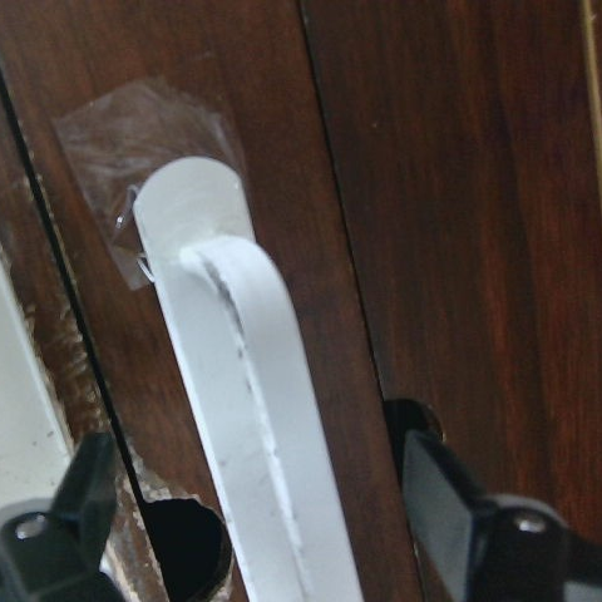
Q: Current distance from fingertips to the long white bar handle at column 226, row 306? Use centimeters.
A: 4.7 cm.
